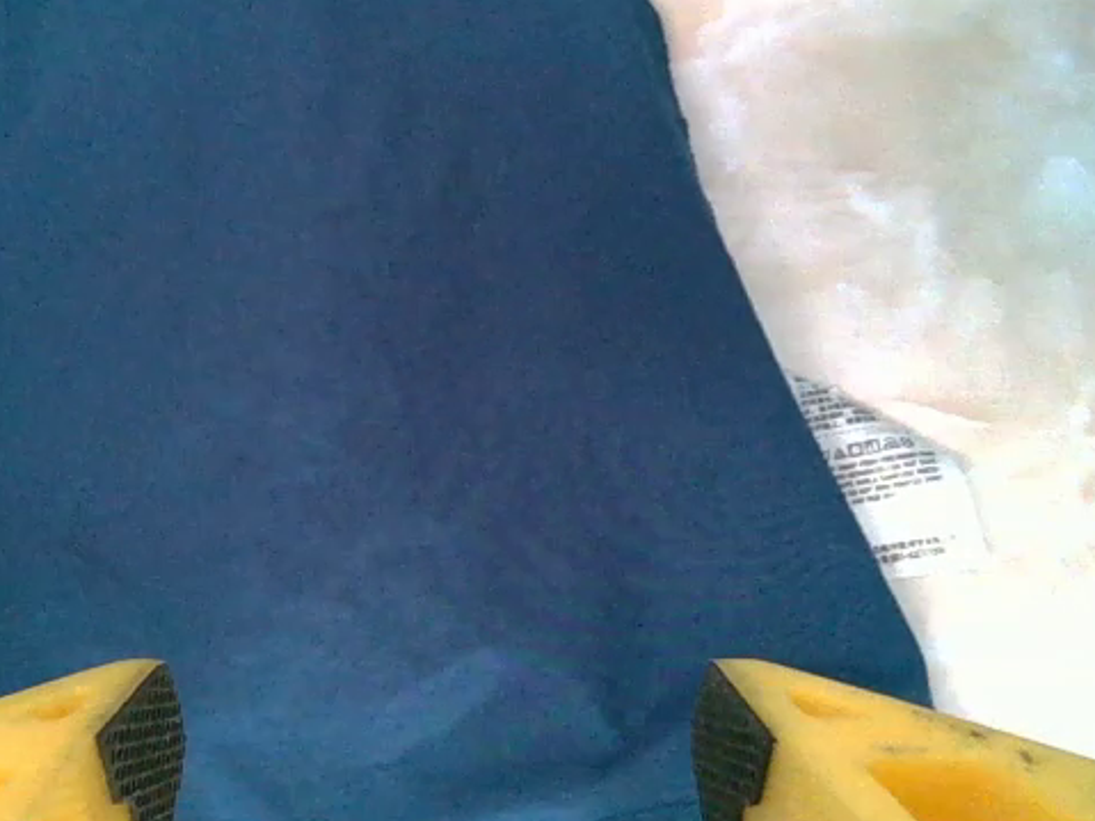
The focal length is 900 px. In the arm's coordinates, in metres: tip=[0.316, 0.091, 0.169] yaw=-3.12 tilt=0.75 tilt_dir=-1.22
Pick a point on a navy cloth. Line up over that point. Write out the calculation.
Navy cloth: pixel (222, 287)
Going straight down, the gripper lands at: (598, 640)
Error right in the picture ≈ -0.115 m
Error up in the picture ≈ 0.108 m
Picture right, in the arm's axes = (cos(yaw), sin(yaw)) = (cos(-3.12), sin(-3.12)) = (-1.000, -0.022)
Picture up, in the arm's axes = (-sin(yaw), cos(yaw)) = (0.022, -1.000)
Move = error right × picture right + error up × picture up = -0.115 × (-1.000, -0.022) + 0.108 × (0.022, -1.000) = (0.117, -0.105) m
Goal = tip + move = (0.316, 0.091) + (0.117, -0.105) = (0.433, -0.014) m
Distance to move = √(0.117² + (-0.105)²) = 0.157 m
Lined up before moving (within 0.02 m)? 0.157 ≥ 0.02, so no
